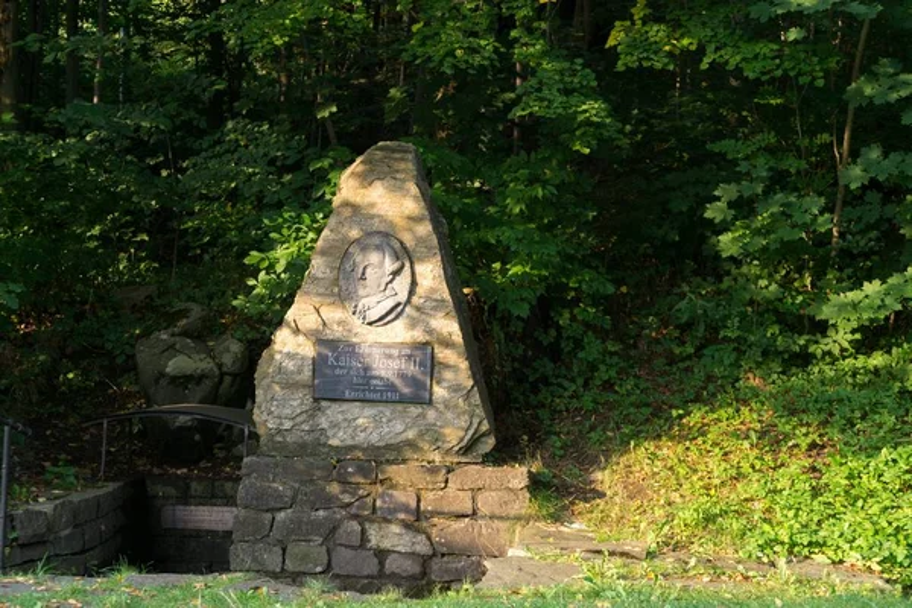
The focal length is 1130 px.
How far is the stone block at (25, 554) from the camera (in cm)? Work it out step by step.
Edge pixels: (5, 557), (48, 552)
Actual span ≈ 32.2 cm
Apparent span = sqrt((48 - 5)^2 + (557 - 552)^2) = 43 px
Distance = focal length * actual span / apparent span = 1130 * 32.2 / 43 = 846.2 cm
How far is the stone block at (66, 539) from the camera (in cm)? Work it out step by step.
Edge pixels: (52, 541), (84, 541)
Actual span ≈ 26.0 cm
Apparent span = 84 - 52 = 32 px
Distance = focal length * actual span / apparent span = 1130 * 26.0 / 32 = 918.1 cm
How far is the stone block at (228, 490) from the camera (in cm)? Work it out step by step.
Edge pixels: (226, 478), (226, 504)
Actual span ≈ 25.2 cm
Apparent span = 504 - 478 = 26 px
Distance = focal length * actual span / apparent span = 1130 * 25.2 / 26 = 1095.2 cm
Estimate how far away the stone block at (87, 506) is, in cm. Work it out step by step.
Edge pixels: (84, 491), (84, 524)
Actual span ≈ 27.1 cm
Apparent span = 524 - 491 = 33 px
Distance = focal length * actual span / apparent span = 1130 * 27.1 / 33 = 928.0 cm
